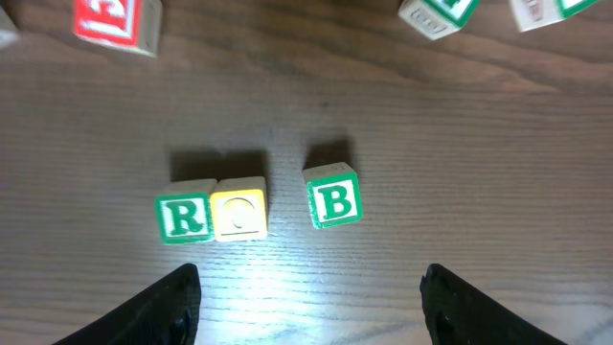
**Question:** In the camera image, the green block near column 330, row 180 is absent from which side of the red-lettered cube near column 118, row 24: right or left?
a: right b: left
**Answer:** b

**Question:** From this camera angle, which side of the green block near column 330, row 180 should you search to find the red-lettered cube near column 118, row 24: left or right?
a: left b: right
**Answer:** a

